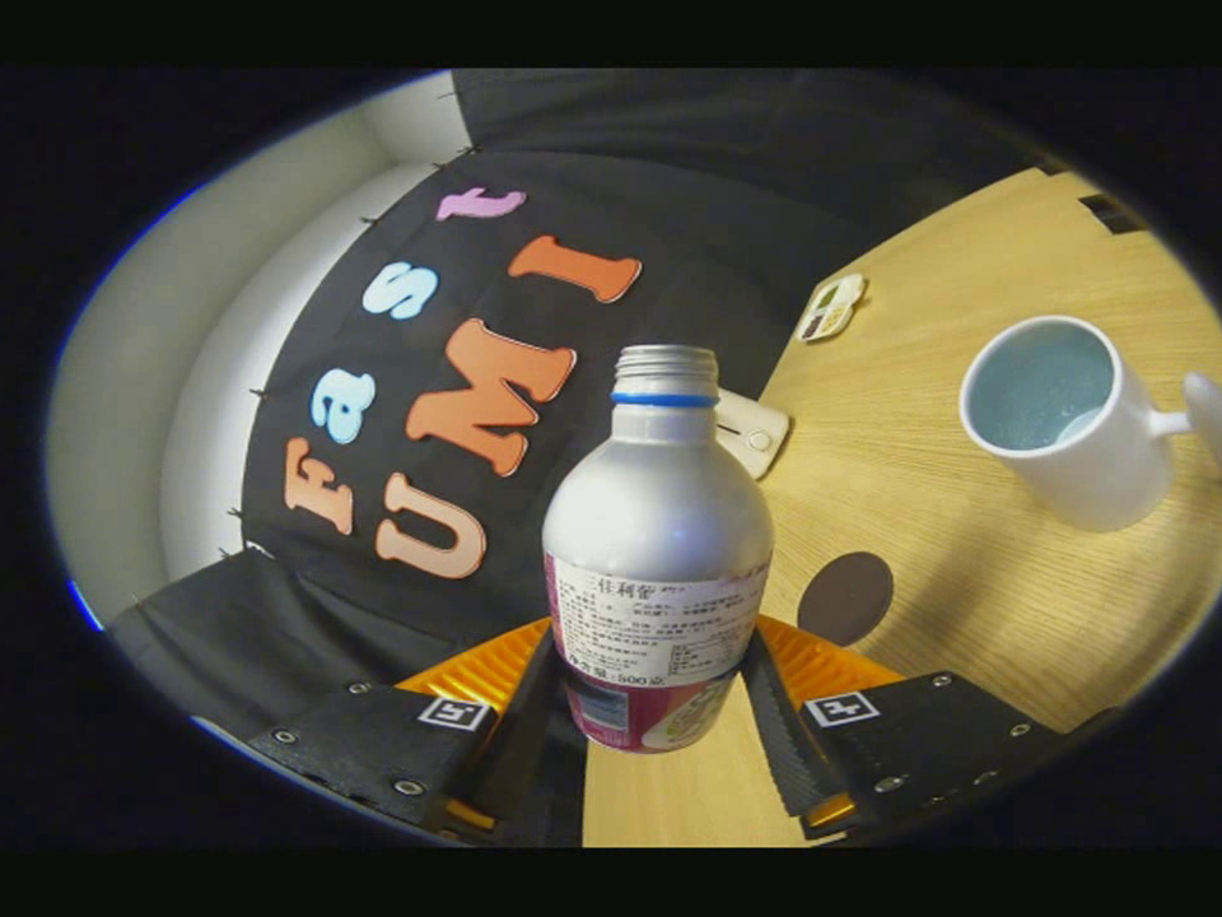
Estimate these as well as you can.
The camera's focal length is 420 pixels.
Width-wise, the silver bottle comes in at 2.4 inches.
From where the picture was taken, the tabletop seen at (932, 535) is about 10.1 inches away.
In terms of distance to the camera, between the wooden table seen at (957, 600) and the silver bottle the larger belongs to the wooden table.
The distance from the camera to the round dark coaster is 12.4 inches.
